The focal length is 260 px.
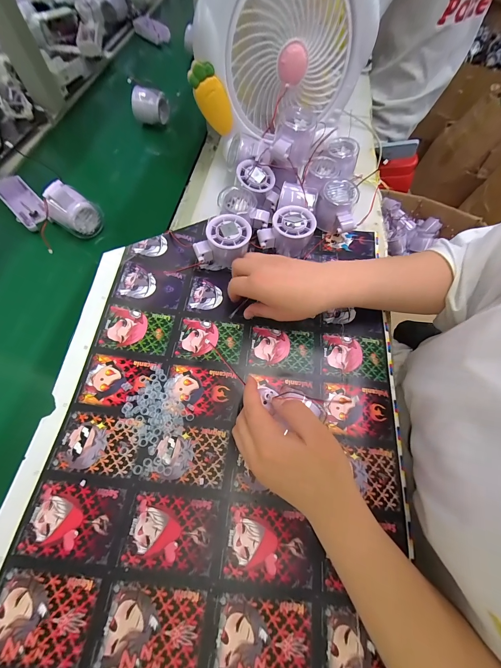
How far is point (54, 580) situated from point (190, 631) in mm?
125

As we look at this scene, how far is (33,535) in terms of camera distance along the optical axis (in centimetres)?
24.1

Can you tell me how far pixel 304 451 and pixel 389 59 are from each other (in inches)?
42.60

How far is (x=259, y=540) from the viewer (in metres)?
0.248

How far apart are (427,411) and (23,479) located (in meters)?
0.401

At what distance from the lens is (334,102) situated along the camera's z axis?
17.04 inches

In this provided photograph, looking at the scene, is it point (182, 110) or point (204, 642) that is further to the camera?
point (182, 110)

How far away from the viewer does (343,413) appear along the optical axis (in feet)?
0.994

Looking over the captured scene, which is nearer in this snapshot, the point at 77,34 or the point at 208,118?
the point at 208,118

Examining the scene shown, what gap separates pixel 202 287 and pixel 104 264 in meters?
0.130

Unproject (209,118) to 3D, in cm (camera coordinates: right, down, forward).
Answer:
(-6.3, -32.7, 40.0)

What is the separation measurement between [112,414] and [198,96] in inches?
17.39

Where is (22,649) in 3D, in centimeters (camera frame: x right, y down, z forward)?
(-18.1, 25.0, 20.9)

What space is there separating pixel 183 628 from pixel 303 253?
1.429ft

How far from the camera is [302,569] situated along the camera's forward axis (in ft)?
0.787

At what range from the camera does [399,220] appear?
2.801ft

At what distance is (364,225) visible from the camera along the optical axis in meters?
0.430

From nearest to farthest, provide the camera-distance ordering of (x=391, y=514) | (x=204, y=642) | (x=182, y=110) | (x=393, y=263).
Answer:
1. (x=204, y=642)
2. (x=391, y=514)
3. (x=393, y=263)
4. (x=182, y=110)

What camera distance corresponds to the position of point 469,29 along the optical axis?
0.723 meters

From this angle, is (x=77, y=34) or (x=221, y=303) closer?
(x=221, y=303)

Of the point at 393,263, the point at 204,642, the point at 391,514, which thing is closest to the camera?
the point at 204,642

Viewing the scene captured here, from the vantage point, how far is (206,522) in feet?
0.826

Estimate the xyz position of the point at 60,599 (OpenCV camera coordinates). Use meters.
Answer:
(-0.161, 0.224, 0.223)
